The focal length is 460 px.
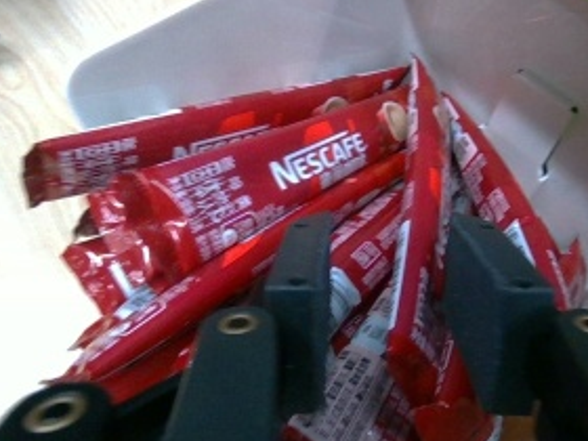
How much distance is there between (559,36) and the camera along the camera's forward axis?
0.133 metres

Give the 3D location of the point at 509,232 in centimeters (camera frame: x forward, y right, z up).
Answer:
(9.5, 4.7, -0.2)

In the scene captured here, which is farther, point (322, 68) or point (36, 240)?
point (36, 240)

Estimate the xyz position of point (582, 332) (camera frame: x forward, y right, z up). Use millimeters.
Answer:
(60, 41, -16)

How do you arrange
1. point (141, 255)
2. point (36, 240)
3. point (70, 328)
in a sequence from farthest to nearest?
point (36, 240) > point (70, 328) > point (141, 255)

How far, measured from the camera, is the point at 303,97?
159mm

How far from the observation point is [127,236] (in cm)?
11.9

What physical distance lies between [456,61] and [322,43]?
0.059 metres

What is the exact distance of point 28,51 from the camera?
0.289m

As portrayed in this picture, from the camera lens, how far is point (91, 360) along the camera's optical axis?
0.079 meters

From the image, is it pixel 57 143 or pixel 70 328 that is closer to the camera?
pixel 57 143

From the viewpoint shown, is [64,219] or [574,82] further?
[64,219]

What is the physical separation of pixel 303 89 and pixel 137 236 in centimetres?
7.8

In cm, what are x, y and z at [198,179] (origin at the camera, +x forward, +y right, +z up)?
(11.3, -2.3, 1.0)

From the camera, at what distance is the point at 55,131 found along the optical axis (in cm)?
25.6

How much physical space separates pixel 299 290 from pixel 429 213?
0.054 metres

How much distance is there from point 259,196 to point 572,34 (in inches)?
4.13

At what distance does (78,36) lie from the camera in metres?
0.294

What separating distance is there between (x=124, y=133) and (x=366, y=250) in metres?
0.071

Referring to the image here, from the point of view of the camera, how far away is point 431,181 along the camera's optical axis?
0.392 feet

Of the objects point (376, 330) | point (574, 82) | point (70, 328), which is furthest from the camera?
point (70, 328)

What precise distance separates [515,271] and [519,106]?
11.7 cm

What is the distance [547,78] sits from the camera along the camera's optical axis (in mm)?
147
